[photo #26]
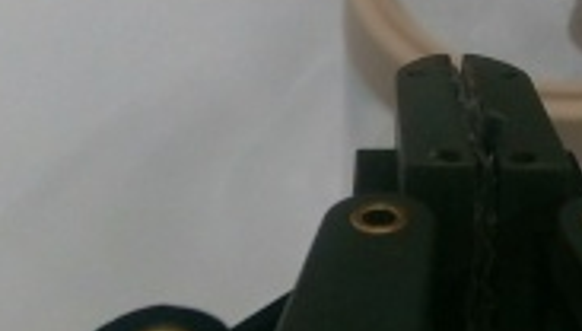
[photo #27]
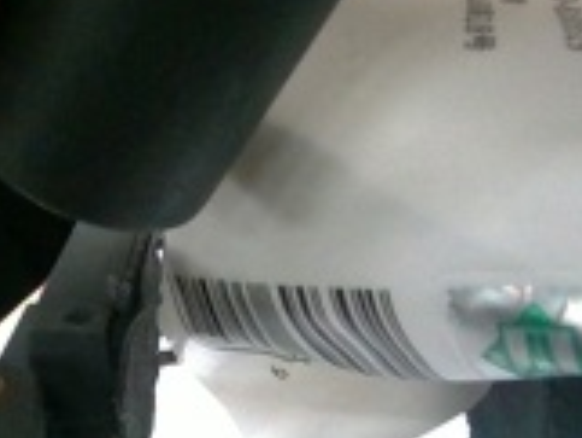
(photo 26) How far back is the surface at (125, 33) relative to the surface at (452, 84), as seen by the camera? My estimate is 0.163 m.
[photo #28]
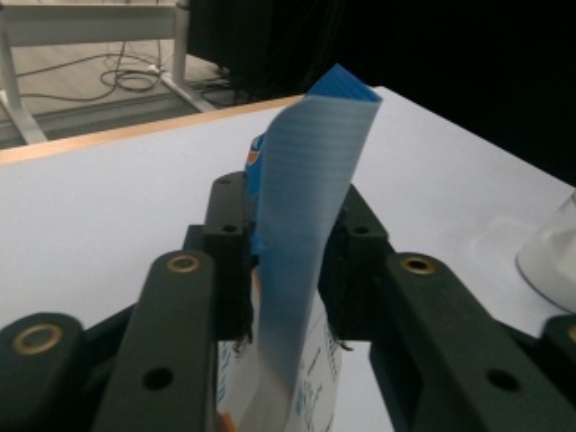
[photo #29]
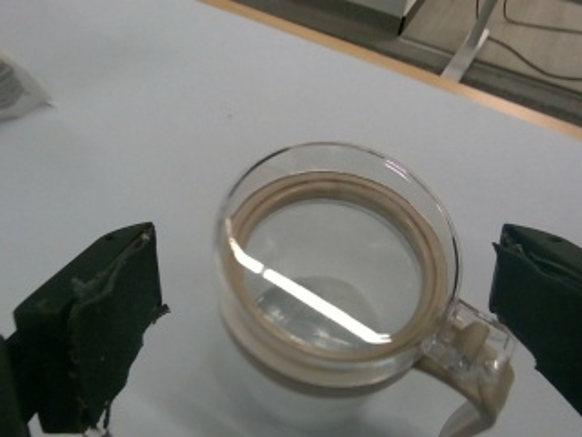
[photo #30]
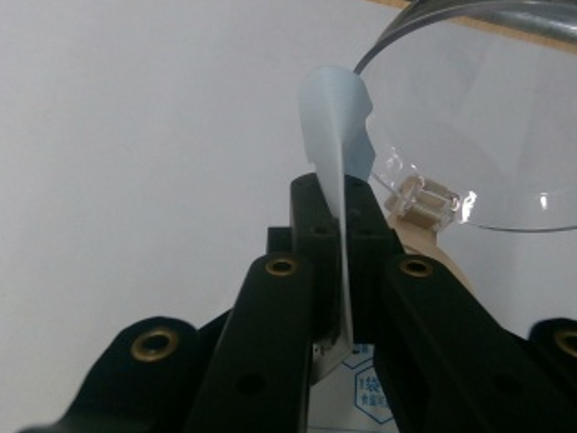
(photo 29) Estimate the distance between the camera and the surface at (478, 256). That's 0.245 m.
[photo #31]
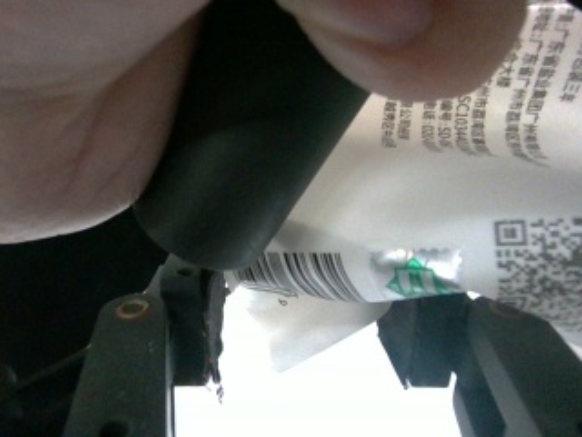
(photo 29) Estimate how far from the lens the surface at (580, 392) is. 0.069 m, roughly.
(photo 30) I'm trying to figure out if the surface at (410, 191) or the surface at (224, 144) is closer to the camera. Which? The closer one is the surface at (410, 191).
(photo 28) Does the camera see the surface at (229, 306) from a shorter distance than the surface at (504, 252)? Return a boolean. True
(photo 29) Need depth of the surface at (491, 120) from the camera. It's roughly 0.319 m from the lens.
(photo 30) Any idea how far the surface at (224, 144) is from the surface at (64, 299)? About 0.136 m.
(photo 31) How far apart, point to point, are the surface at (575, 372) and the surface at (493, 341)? Looks like 0.011 m.
